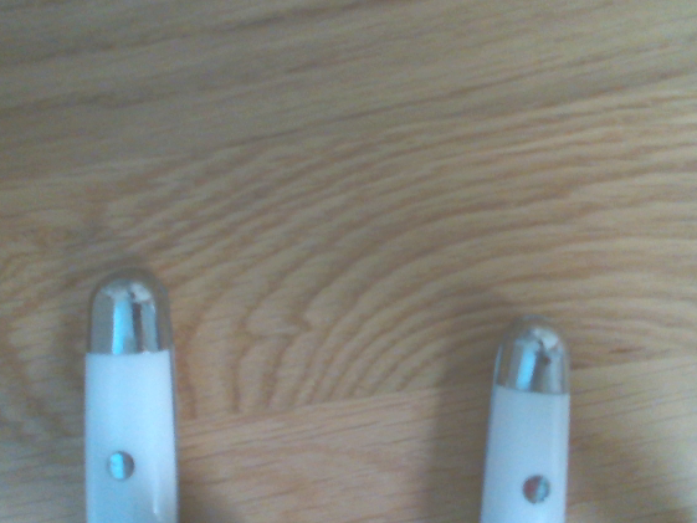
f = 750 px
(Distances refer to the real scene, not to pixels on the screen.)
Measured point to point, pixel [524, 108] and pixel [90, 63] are 3 inches apart.
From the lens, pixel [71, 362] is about 6 inches away.
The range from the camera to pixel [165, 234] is 6 inches.
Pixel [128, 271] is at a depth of 5 inches.
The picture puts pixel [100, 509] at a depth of 5 inches.
